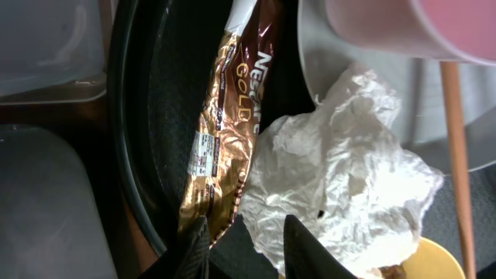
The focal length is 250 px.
Which of these two is closer to the gripper's fingertips: the gold-brown wrapper or the yellow bowl located at column 431, row 263?
The gold-brown wrapper.
Compare the pink cup and the plate located at column 411, row 74: which one is closer to the gripper's fingertips?
The pink cup.
